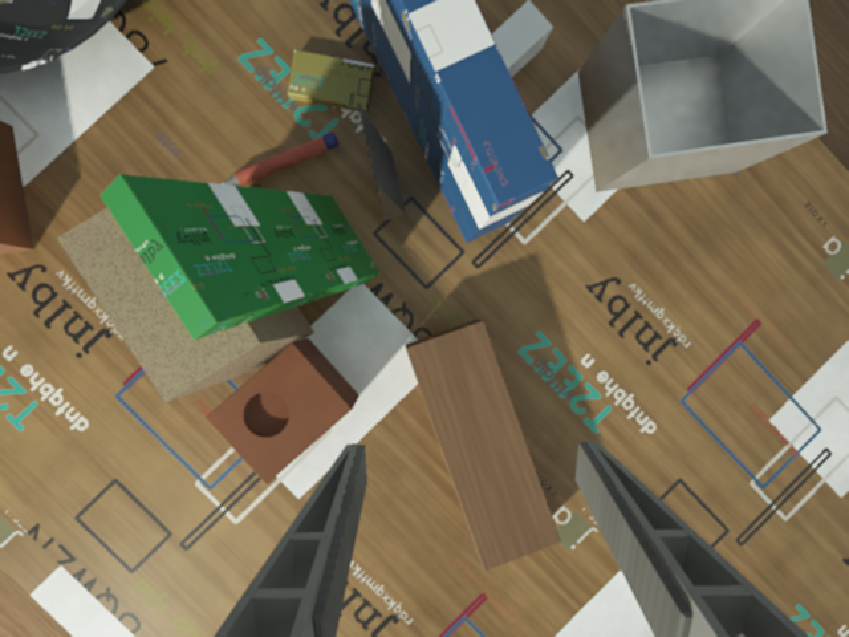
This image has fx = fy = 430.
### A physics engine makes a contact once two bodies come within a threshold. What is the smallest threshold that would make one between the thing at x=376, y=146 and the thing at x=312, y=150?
2.2 cm

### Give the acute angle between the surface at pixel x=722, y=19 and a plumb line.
0 degrees

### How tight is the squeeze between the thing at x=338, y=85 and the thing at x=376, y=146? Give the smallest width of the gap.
3.0 cm

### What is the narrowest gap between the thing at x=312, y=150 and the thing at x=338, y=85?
1.9 cm

